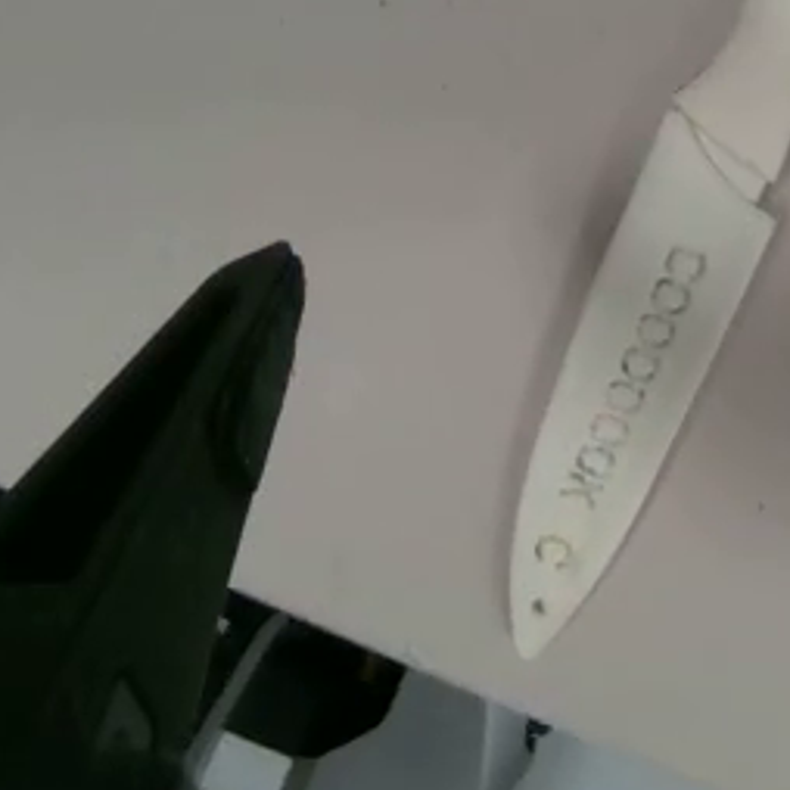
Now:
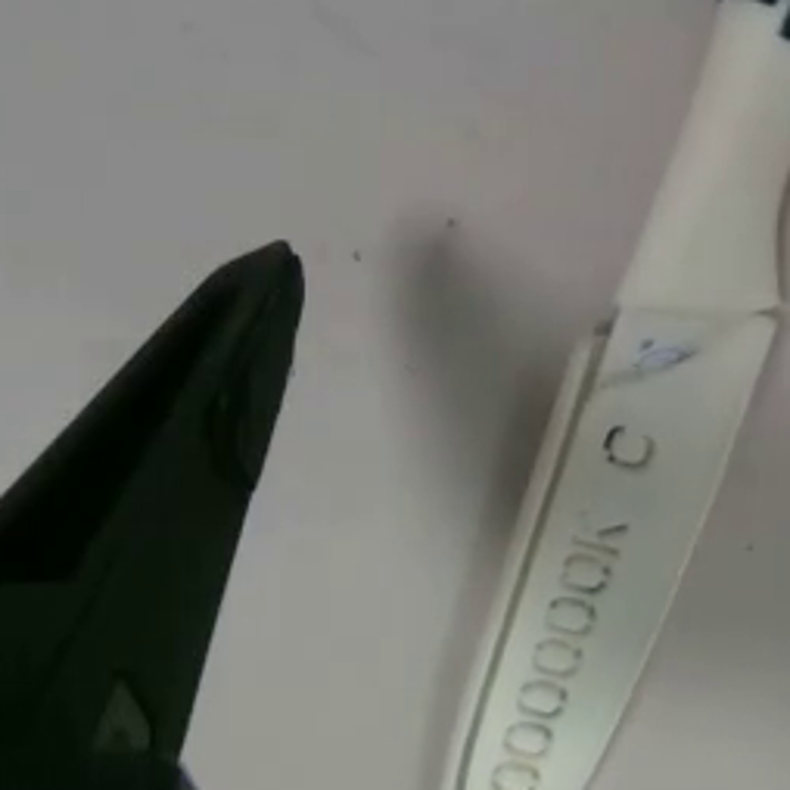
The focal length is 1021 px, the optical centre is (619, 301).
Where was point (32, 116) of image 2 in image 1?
out of view
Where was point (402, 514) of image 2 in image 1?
[461, 201]
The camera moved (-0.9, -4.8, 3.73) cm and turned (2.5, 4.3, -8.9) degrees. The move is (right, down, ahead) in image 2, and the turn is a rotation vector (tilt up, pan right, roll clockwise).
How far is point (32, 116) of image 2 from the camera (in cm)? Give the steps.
In image 1: out of view, so can't triangulate
Estimated depth ≈ 14.0 cm
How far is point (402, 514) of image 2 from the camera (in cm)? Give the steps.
In image 1: (461, 201)
Lens distortion: small
Without the rotation = (461, 201) rotated by (-2.5, -4.3, 8.9) degrees = (397, 215)
Shift in y = 215 - 514 = -299 px
Pixels from centre = 215 - 301 = -86 px
Depth = (focal length · move down - pixels from centre · move ahead) / shift = (1021 · (-4.8) - (-86) · 3.73) / (-299) = (-4900.8 - (-320.78)) / (-299) = -4580.02 / (-299) = 15.3 cm
